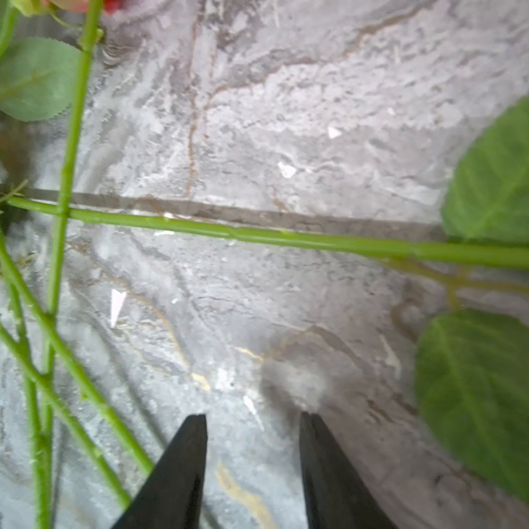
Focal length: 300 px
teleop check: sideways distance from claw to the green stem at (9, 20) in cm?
11.5 cm left
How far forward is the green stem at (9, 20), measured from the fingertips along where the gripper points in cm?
10.4 cm
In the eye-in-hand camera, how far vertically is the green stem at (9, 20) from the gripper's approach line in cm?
11.9 cm up
